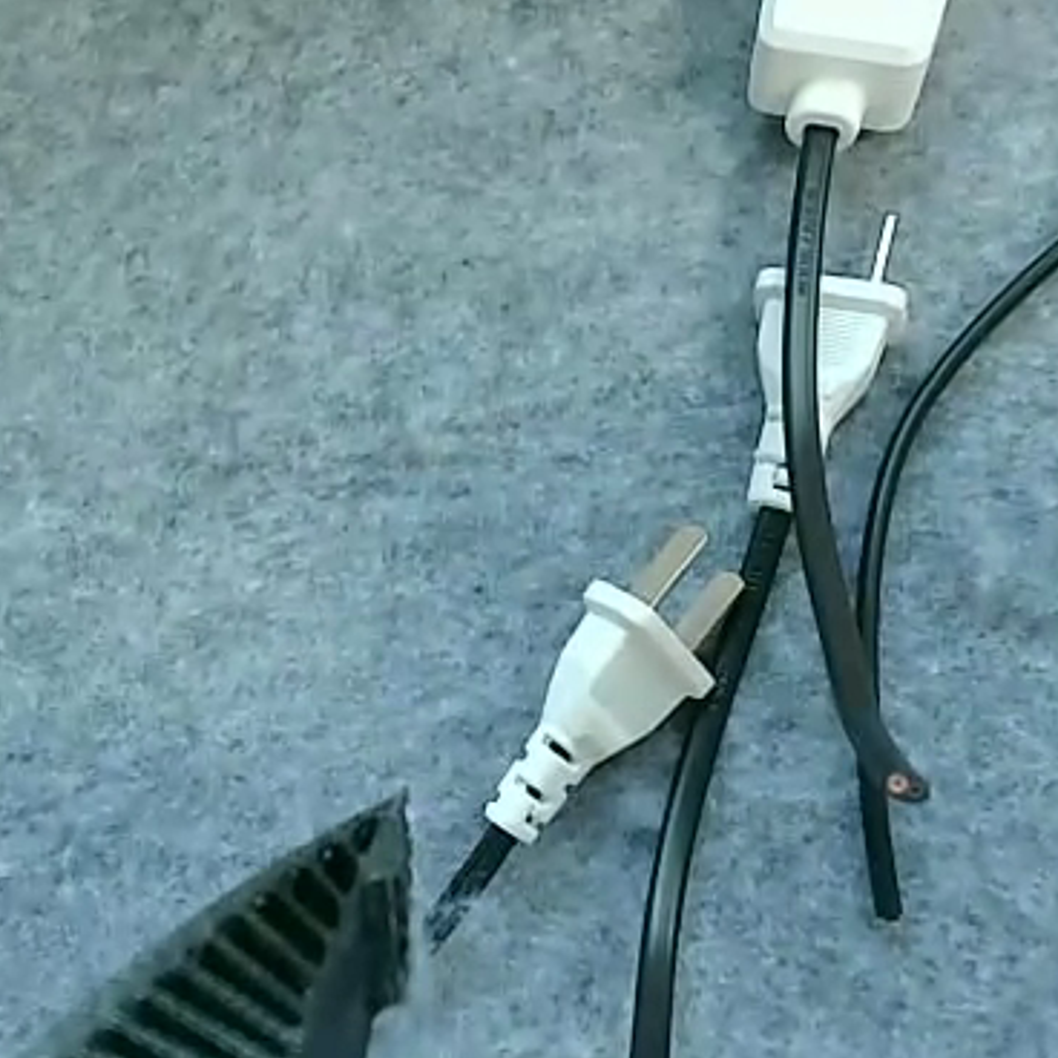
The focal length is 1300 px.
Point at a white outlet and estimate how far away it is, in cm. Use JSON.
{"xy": [849, 30], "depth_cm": 24.4}
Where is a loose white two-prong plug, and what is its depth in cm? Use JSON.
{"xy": [625, 671], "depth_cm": 21.6}
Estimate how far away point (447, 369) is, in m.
0.255
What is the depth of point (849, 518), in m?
0.235
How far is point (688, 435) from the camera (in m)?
0.242
